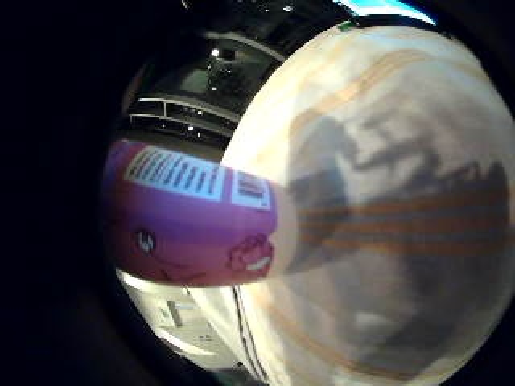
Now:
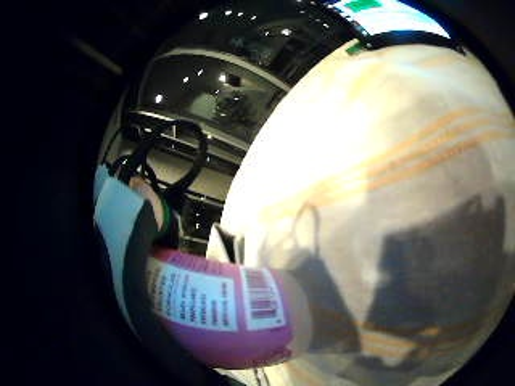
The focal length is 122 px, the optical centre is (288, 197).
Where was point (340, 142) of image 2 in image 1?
[315, 92]
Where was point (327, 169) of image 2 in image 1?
[304, 113]
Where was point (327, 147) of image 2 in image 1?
[306, 98]
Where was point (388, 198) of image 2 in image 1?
[347, 120]
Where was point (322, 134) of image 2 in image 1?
[303, 89]
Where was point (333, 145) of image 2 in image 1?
[311, 95]
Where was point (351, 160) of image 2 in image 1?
[322, 102]
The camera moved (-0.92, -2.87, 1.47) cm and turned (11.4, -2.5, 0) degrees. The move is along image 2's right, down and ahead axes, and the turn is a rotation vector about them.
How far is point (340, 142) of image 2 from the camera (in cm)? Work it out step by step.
In image 1: (315, 92)
Lens distortion: too large to triangulate
Estimated depth ≈ 7.1 cm
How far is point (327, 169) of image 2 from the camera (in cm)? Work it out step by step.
In image 1: (304, 113)
Lens distortion: too large to triangulate
Estimated depth ≈ 7.5 cm
